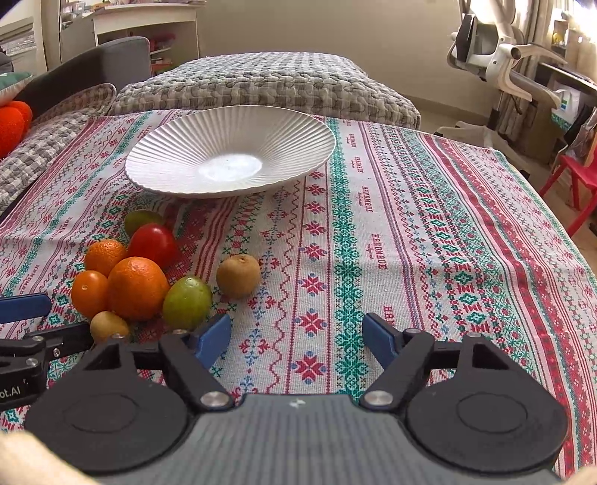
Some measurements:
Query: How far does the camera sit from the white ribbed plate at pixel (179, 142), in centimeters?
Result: 28.1cm
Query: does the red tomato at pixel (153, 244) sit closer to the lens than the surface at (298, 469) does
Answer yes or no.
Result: no
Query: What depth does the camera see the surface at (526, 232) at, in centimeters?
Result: 23.0cm
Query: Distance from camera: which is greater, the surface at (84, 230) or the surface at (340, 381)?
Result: the surface at (84, 230)
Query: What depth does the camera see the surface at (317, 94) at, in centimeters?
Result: 40.0cm
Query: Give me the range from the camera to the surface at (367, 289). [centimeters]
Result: 17.7cm
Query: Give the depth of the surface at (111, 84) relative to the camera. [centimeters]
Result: 40.4cm
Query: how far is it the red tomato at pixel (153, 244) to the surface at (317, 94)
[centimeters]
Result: 36.7cm
